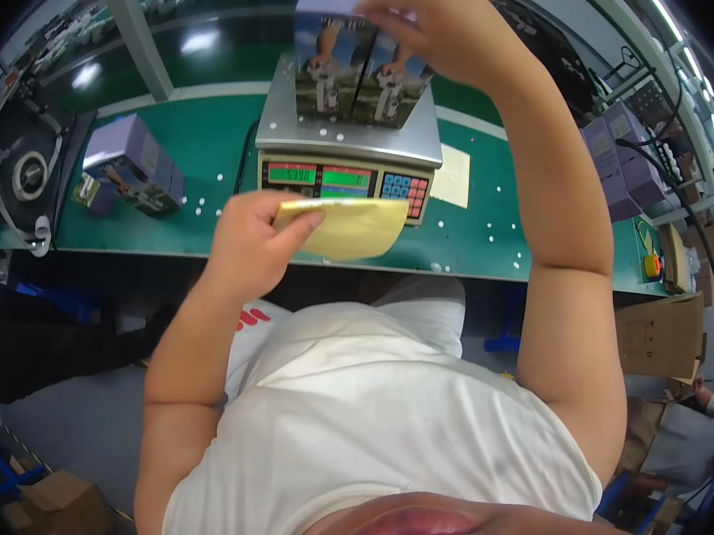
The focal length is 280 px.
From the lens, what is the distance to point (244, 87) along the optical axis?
1.489 feet

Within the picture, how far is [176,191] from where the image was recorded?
0.362 metres

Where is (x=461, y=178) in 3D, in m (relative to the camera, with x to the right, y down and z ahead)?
(0.202, -0.174, 0.490)

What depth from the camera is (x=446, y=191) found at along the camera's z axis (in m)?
0.477

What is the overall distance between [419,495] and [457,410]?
0.471ft

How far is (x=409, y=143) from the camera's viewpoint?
38.2cm

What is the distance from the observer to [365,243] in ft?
0.988

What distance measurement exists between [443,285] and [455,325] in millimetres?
99

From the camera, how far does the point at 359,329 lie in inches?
14.81

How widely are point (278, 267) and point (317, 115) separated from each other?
251mm

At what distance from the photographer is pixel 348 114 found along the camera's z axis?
34.7cm

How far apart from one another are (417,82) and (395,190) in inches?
6.89

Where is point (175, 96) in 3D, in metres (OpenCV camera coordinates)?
(-0.386, -0.377, 0.409)

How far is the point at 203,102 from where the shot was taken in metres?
0.416

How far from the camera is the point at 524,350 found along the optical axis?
0.831 feet

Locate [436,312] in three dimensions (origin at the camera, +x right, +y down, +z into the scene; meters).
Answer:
(0.177, 0.099, 0.585)
